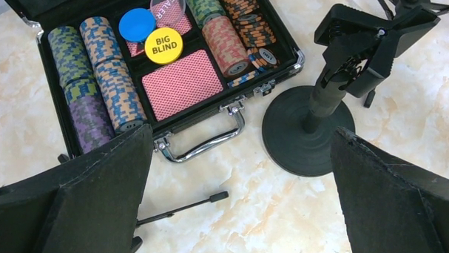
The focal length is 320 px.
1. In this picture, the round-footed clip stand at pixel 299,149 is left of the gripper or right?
right
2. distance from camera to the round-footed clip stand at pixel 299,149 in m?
around 0.368 m
